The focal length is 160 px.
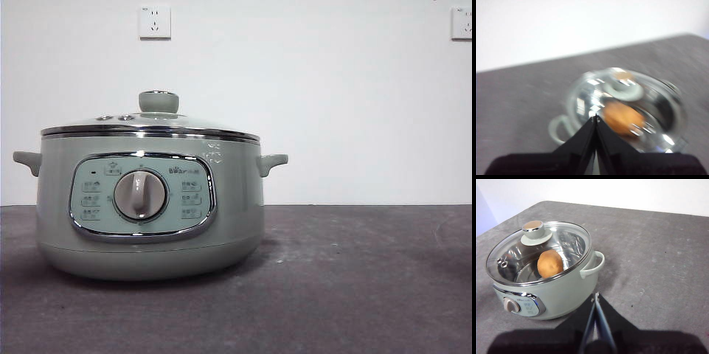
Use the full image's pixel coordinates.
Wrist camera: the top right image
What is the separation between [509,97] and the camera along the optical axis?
0.561 metres

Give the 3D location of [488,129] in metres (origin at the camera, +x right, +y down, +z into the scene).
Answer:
(-0.291, 0.113, 0.450)

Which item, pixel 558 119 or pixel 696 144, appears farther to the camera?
pixel 696 144

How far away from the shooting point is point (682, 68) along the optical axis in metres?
0.700

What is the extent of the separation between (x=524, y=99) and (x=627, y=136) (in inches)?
14.40

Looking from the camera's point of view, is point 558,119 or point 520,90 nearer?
point 558,119

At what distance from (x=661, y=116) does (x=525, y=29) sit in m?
0.608

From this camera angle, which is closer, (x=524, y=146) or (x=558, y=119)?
(x=558, y=119)

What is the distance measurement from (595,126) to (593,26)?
75.8 centimetres

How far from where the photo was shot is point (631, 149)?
8.1 centimetres

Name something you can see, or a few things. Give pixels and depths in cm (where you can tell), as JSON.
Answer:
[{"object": "potato", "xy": [623, 118], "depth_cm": 35.6}, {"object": "lid", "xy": [629, 106]}]

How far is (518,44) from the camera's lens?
703 mm

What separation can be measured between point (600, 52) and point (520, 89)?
1.374ft

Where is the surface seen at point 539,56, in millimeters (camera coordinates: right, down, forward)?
(-259, -147, 772)

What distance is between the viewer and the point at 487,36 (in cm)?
63.4

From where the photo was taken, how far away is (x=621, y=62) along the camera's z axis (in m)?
0.748

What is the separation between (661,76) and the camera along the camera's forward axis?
25.66 inches

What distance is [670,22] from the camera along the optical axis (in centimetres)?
98.4
